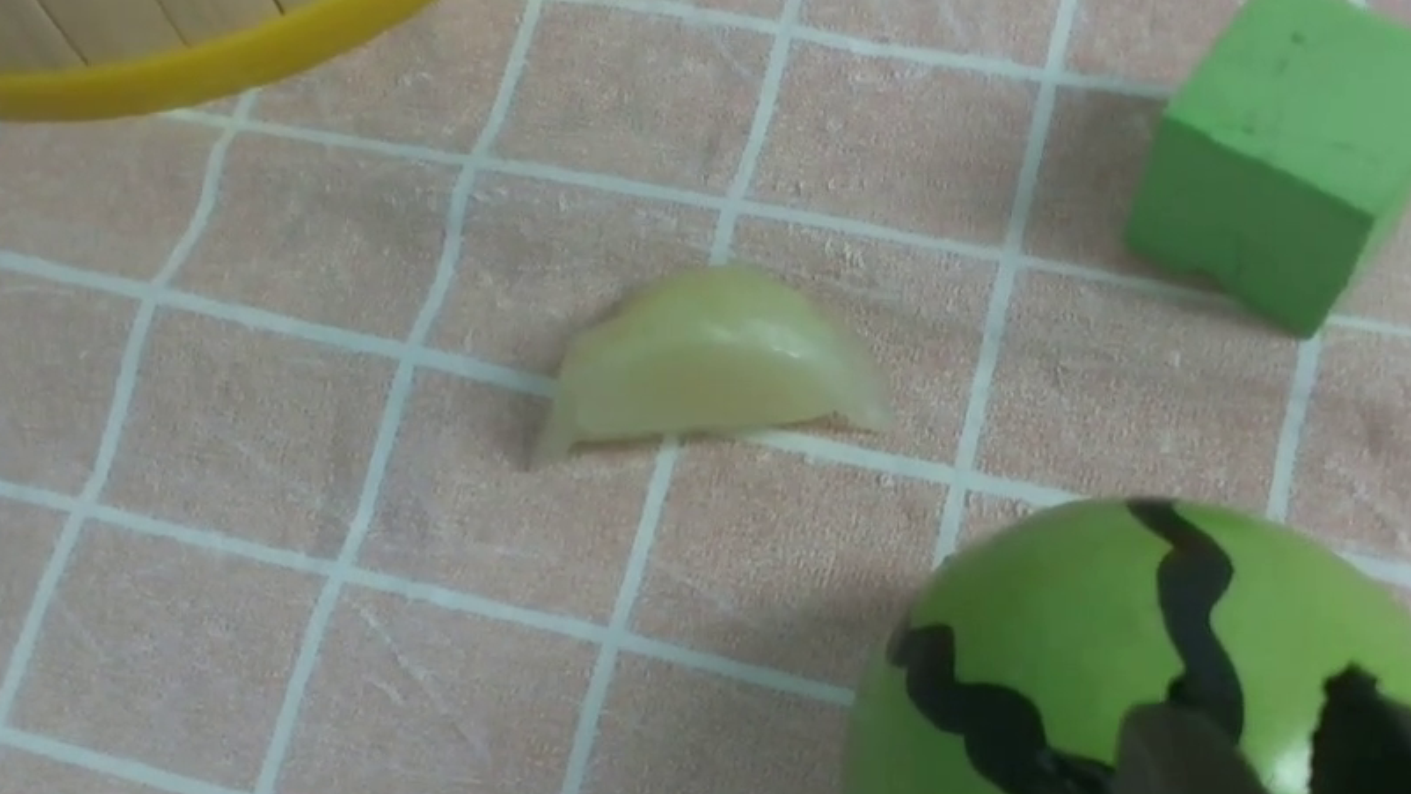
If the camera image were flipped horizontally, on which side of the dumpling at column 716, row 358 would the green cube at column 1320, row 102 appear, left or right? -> left
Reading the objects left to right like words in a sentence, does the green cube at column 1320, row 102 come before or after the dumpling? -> after
